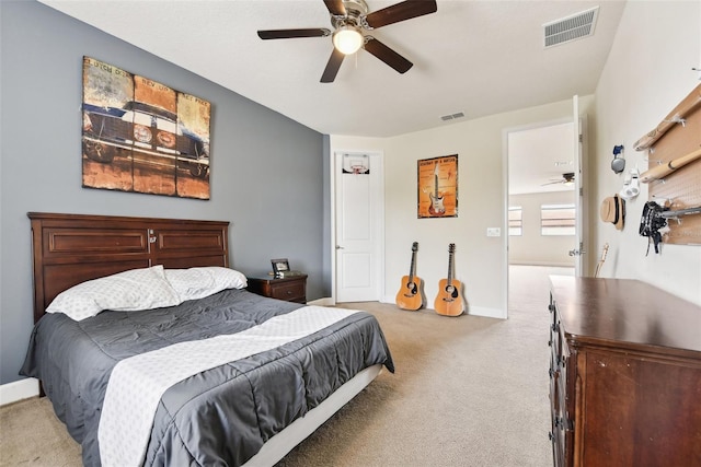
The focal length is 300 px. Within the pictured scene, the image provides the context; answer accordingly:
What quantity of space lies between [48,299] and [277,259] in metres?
2.02

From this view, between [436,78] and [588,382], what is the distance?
9.83ft

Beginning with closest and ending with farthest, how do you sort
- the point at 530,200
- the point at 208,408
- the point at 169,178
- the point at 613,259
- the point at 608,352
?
1. the point at 608,352
2. the point at 208,408
3. the point at 613,259
4. the point at 169,178
5. the point at 530,200

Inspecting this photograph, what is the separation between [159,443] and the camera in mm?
1007

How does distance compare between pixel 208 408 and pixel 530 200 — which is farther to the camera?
pixel 530 200

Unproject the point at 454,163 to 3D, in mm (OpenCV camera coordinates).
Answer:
(1455, -986, 4203)

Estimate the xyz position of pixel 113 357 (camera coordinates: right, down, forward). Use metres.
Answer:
(-1.07, 0.56, 1.35)

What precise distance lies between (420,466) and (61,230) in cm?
277

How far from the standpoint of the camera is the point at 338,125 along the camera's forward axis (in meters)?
4.28

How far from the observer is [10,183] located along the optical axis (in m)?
1.97

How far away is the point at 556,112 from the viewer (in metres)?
3.52

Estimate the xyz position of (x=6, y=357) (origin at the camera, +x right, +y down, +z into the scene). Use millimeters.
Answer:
(-2254, 810, 1956)

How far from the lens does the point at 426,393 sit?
2092 mm

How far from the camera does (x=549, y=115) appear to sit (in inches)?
140

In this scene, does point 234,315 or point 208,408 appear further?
point 234,315

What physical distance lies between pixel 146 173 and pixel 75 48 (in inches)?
38.3

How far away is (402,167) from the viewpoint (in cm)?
467

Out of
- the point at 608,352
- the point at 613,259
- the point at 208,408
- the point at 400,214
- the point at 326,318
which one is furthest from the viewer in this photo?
the point at 400,214

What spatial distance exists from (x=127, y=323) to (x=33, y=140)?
1470 mm

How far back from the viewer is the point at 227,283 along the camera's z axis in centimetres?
271

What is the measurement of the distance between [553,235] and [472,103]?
8320mm

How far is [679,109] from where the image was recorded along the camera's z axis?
1.13 metres

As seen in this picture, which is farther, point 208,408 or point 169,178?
point 169,178
